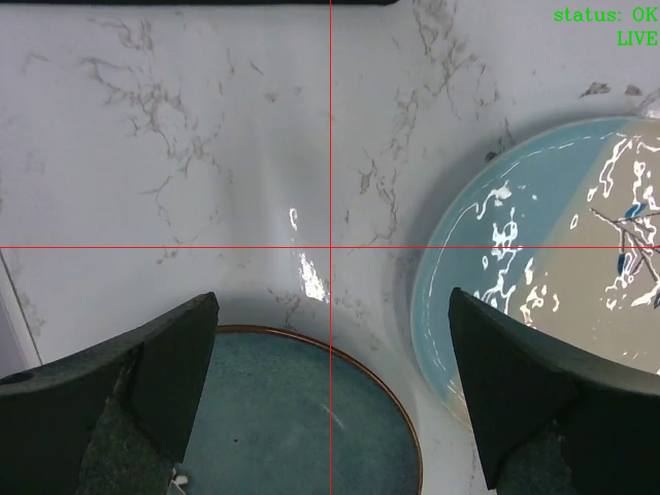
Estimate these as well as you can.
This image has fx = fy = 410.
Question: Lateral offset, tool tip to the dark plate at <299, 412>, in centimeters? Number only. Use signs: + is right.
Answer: -2.1

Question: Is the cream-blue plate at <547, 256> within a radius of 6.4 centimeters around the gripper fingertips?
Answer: no

